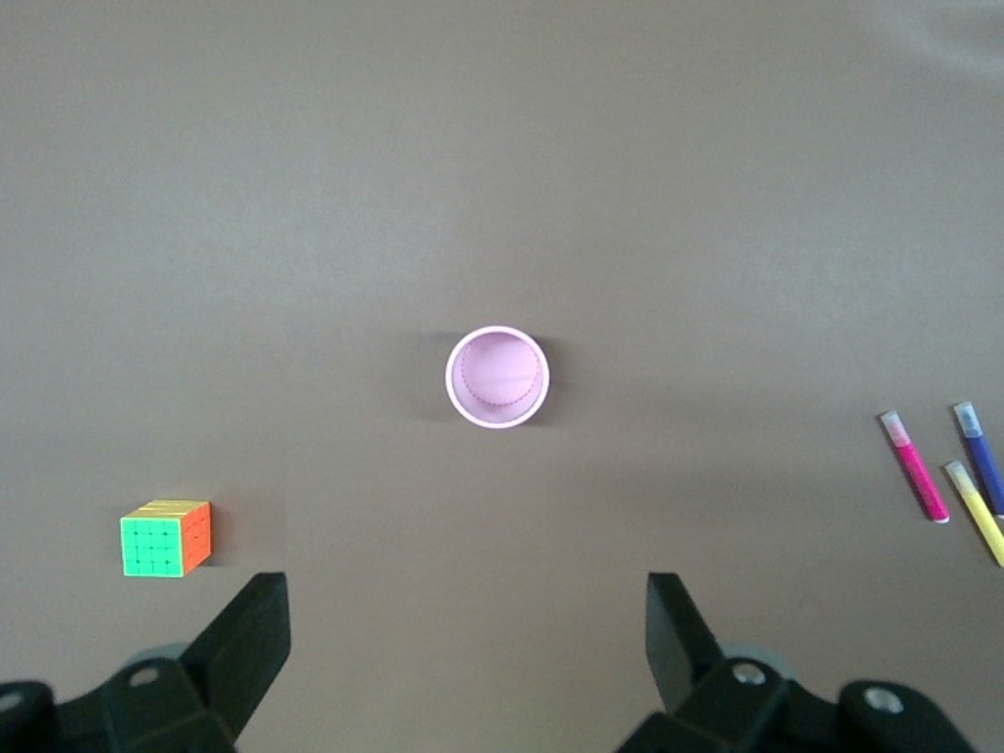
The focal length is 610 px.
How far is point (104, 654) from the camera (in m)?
0.67
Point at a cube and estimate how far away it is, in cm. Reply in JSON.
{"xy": [165, 537], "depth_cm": 59.0}
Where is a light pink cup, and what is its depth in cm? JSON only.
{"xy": [496, 367], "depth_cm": 62.4}
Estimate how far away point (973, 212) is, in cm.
60.5
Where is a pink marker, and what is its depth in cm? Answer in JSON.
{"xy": [907, 454], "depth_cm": 62.6}
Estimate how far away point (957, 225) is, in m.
0.61
